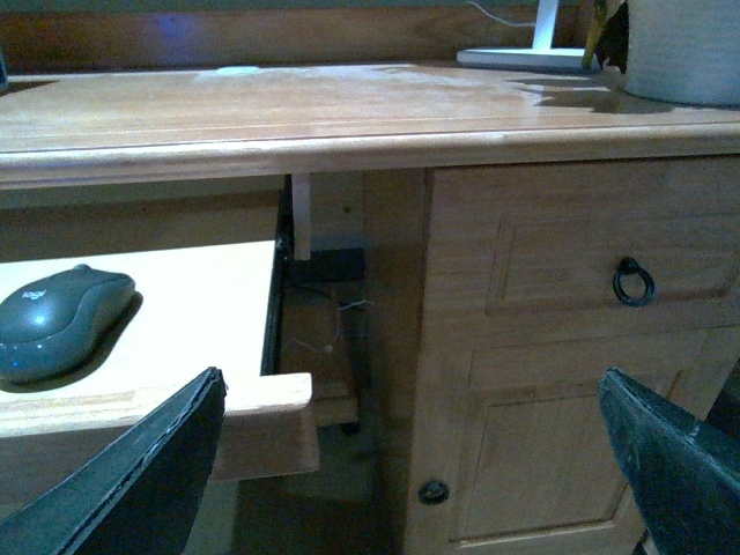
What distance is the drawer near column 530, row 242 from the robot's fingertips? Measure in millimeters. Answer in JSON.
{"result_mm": 343}
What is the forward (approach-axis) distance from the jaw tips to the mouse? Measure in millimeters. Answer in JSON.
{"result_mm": 112}
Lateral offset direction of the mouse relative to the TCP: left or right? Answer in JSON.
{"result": "left"}
